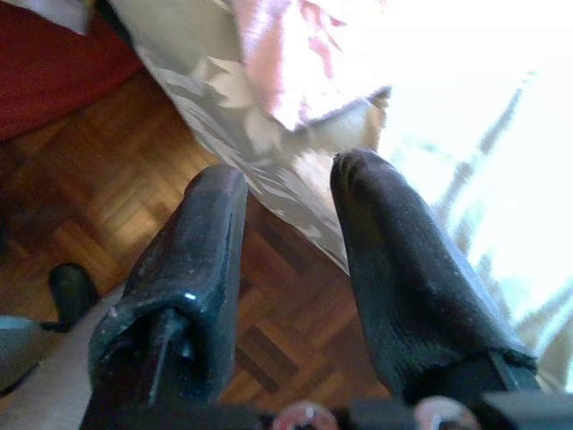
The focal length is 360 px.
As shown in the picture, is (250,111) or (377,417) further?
(250,111)

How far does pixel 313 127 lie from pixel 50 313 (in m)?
0.65

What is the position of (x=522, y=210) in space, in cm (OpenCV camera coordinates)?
(17.2, -0.1, 25.7)

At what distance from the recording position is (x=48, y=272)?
2.149ft

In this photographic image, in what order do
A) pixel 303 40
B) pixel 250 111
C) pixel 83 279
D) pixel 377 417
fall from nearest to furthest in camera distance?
pixel 377 417 → pixel 303 40 → pixel 250 111 → pixel 83 279

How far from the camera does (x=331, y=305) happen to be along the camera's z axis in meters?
0.69

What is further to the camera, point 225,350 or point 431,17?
point 431,17

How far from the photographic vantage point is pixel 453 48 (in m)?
0.24

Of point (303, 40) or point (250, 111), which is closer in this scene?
point (303, 40)

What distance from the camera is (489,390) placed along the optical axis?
0.06 m

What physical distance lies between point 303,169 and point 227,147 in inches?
4.10

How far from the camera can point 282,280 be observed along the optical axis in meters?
0.69

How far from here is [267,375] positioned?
696mm

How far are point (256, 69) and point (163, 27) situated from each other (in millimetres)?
85

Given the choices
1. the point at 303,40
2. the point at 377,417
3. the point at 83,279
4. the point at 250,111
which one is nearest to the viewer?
the point at 377,417

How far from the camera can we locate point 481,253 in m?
0.27

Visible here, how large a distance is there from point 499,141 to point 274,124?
16.1cm

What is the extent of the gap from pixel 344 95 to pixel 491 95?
108mm

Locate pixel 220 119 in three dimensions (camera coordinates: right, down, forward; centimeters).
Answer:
(-5.5, -7.9, 30.8)

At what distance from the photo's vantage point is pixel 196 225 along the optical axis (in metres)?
0.07

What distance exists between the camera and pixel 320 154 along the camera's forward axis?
0.27m

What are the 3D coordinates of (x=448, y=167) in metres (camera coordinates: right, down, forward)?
(0.117, -0.031, 0.254)

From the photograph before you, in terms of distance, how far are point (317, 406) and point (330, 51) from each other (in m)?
0.21
